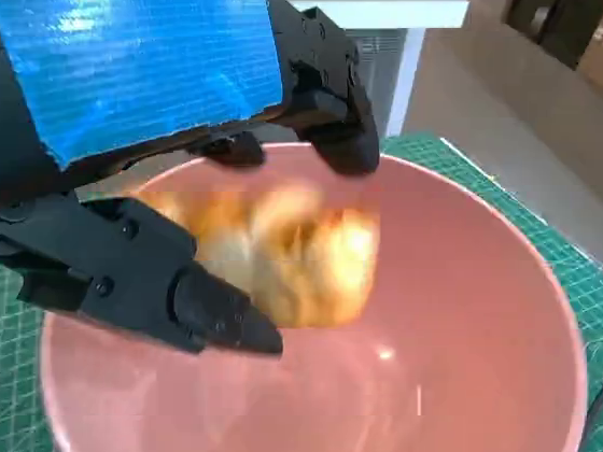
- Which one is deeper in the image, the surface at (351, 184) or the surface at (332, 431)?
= surface at (351, 184)
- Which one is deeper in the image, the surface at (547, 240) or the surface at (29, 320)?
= surface at (547, 240)
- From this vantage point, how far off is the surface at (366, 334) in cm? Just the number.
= 25.1
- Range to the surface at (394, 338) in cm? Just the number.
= 24.4
